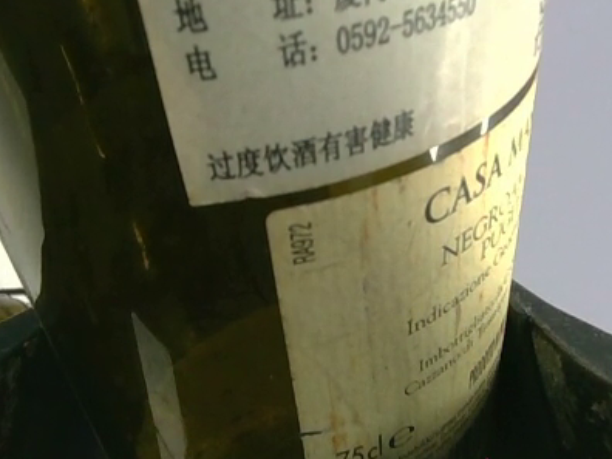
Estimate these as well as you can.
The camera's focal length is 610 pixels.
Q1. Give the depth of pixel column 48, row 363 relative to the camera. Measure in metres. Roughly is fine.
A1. 0.09m

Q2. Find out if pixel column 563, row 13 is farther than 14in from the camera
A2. yes

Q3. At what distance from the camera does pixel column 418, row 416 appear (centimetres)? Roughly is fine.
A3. 8cm

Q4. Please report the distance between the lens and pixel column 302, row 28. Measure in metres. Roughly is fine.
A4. 0.05m

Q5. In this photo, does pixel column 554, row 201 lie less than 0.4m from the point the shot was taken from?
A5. no

